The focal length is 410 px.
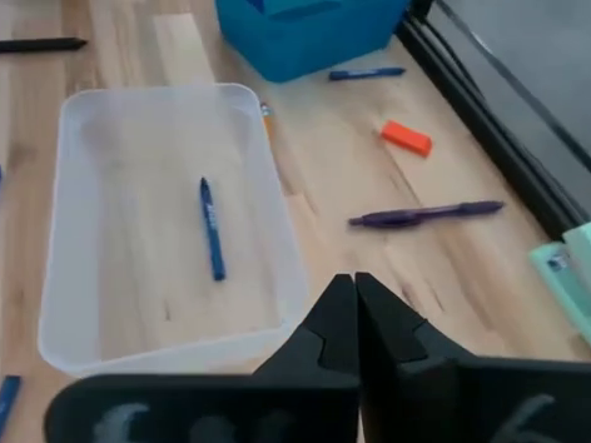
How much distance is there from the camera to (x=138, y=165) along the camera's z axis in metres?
0.32

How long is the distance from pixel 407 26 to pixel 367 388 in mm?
475

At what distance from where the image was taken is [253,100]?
0.29 meters

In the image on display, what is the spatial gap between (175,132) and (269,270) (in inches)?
5.06

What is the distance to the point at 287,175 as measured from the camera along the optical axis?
0.34 meters

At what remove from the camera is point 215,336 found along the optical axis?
0.26 m

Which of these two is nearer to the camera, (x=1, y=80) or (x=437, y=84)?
(x=1, y=80)

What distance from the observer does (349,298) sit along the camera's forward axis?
0.283 ft

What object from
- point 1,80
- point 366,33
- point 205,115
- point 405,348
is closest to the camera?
point 405,348

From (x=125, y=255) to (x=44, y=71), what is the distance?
0.706ft

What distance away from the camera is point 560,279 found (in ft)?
0.99

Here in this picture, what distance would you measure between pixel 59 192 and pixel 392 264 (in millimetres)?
222

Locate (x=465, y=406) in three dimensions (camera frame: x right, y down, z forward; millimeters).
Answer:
(19, 20, 44)

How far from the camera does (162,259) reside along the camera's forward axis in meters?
0.28

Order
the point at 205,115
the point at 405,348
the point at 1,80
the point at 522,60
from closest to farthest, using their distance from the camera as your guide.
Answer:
1. the point at 405,348
2. the point at 205,115
3. the point at 1,80
4. the point at 522,60

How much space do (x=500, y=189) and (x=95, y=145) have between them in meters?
0.33

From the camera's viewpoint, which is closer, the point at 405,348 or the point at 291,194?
the point at 405,348

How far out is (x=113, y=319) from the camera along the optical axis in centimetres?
25.5

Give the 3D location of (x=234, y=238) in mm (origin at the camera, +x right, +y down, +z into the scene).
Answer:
(-44, 12, 298)

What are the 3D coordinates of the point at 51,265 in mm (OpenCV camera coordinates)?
(-119, 22, 202)

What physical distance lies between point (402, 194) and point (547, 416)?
31.8 cm

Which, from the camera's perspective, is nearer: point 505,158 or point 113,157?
point 113,157

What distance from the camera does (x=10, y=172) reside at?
1.011ft
